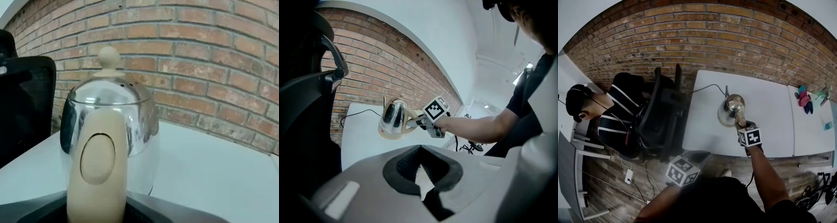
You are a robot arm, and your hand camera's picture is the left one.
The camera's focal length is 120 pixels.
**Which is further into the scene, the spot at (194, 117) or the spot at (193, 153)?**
The spot at (194, 117).

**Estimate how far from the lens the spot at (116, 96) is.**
About 4.6 inches.

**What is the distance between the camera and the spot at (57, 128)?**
About 30.8 inches.

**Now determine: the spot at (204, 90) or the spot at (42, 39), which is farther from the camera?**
The spot at (42, 39).

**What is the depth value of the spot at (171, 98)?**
About 18.6 inches.

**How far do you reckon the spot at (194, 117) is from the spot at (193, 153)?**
About 6.2 inches.

